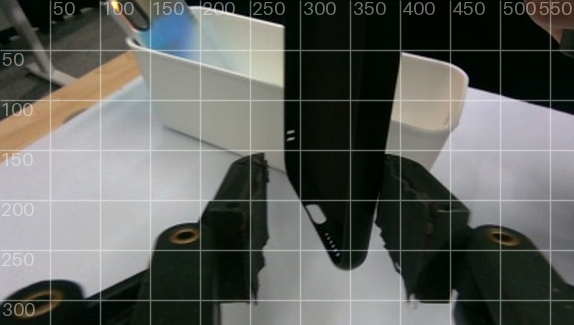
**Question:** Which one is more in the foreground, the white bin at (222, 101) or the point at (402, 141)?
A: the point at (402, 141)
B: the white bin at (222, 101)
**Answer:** A: the point at (402, 141)

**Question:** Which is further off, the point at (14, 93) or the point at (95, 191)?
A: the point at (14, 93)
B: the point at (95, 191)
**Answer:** A: the point at (14, 93)

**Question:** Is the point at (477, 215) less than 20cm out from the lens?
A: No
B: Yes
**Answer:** A: No

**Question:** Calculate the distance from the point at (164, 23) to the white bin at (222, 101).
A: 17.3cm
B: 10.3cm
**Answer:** B: 10.3cm

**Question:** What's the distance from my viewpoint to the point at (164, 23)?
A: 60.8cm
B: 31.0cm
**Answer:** B: 31.0cm

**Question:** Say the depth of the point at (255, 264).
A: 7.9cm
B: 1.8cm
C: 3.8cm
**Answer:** A: 7.9cm

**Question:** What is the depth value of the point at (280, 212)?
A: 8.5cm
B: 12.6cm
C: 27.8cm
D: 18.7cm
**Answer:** C: 27.8cm

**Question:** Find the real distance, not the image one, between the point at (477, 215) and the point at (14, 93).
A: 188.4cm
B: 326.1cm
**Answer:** A: 188.4cm

